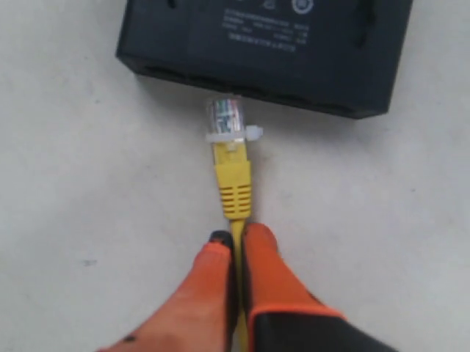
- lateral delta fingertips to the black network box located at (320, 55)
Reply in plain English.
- Taken left-right from the claw, the black network box located at (320, 55) is located 0.023 m to the right.
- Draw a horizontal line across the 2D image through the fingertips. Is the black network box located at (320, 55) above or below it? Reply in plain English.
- In the 2D image, the black network box located at (320, 55) is above the fingertips.
